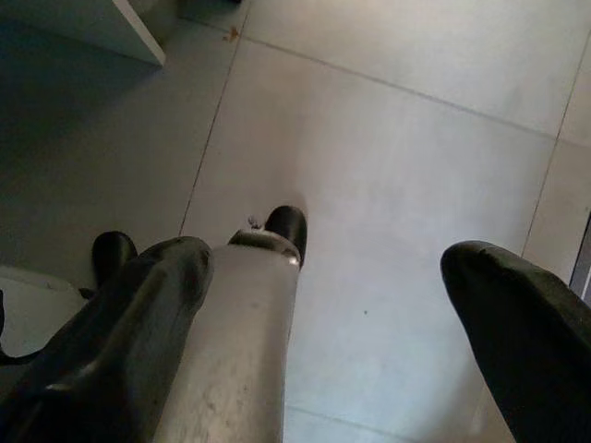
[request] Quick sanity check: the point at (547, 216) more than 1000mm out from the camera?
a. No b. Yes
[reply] a
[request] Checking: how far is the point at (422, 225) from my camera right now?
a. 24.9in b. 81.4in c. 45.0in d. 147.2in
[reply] a
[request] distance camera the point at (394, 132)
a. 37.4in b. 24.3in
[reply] b
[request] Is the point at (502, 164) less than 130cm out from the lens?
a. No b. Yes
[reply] b
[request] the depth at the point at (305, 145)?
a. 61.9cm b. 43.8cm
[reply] a
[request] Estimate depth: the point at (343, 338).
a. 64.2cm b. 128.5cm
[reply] a
